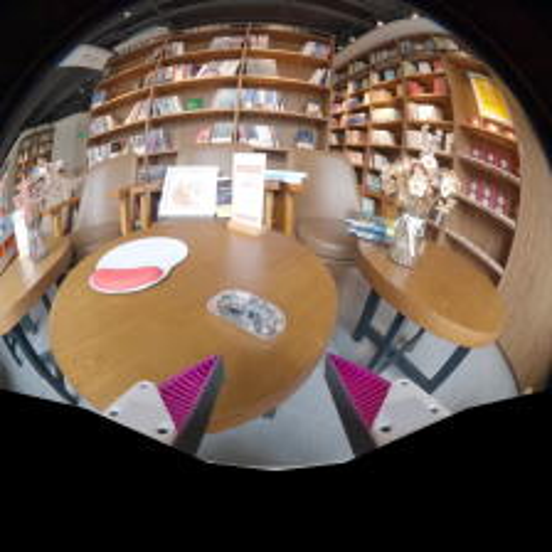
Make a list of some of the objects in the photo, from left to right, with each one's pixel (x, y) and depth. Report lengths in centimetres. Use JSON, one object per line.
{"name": "white and red mouse pad", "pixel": [139, 264], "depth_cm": 39.4}
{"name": "framed picture", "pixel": [186, 190], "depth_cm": 101.0}
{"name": "book", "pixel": [193, 104], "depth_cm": 152.2}
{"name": "beige leather chair", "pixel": [198, 154], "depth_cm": 103.9}
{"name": "book", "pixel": [203, 134], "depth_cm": 179.1}
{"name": "book", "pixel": [223, 131], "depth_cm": 163.2}
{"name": "white sign stand", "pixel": [250, 168], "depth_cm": 51.3}
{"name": "book", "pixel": [304, 139], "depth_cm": 186.4}
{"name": "book", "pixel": [314, 109], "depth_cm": 166.6}
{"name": "beige leather chair", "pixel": [331, 181], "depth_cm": 117.9}
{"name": "glass vase", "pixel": [410, 227], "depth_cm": 46.0}

